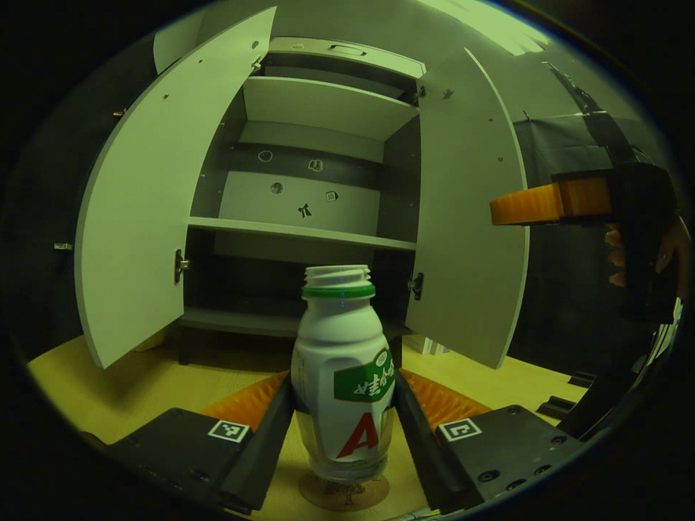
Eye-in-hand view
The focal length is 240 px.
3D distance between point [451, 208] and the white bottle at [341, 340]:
0.371 m
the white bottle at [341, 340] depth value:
0.102 m
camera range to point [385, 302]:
0.598 m
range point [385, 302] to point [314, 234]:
0.305 m
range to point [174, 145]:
0.221 m
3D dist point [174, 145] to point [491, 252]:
0.488 m
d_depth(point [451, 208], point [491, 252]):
0.096 m
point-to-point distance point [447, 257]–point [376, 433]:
0.348 m
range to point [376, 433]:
0.095 m
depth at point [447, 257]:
0.383 m
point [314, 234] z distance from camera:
0.411 m
